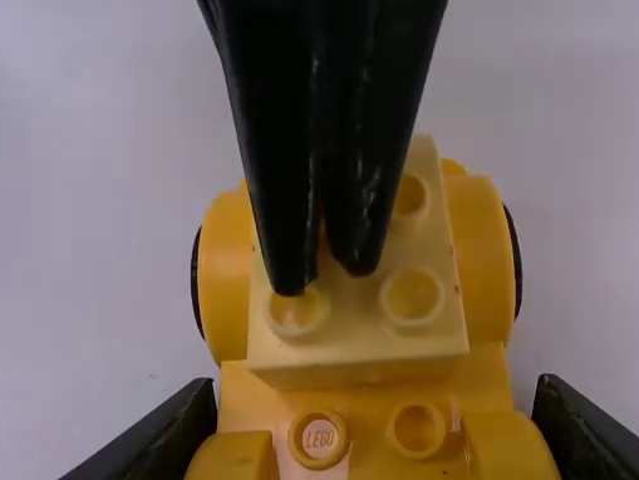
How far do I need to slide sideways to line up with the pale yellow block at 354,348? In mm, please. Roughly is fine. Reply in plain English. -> The TCP must translate sideways to align with the pale yellow block at 354,348, by 4 millimetres left.
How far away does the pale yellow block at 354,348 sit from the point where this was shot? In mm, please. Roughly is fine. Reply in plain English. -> Looking through the camera, the pale yellow block at 354,348 is about 73 millimetres away.
